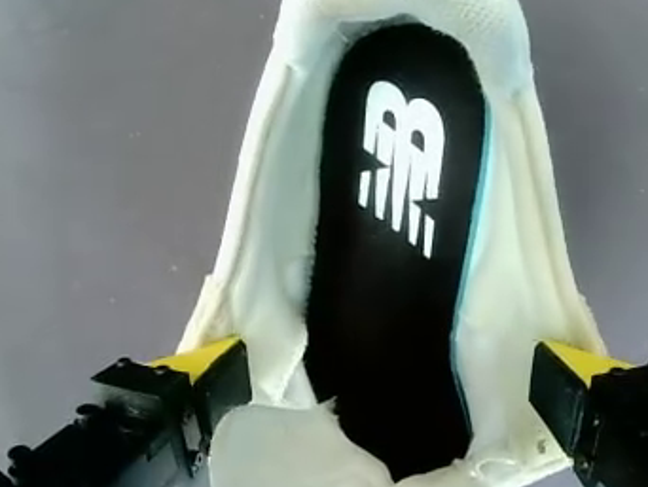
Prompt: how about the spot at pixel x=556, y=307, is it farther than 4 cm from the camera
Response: Yes

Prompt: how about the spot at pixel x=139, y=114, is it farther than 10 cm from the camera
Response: Yes

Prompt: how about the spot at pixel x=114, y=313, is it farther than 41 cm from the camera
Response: No

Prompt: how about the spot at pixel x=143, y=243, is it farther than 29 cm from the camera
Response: No

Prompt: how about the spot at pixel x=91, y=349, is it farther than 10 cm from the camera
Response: Yes

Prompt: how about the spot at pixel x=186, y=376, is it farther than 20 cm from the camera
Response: No

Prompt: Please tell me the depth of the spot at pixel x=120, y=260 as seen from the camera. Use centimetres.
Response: 21.1 cm

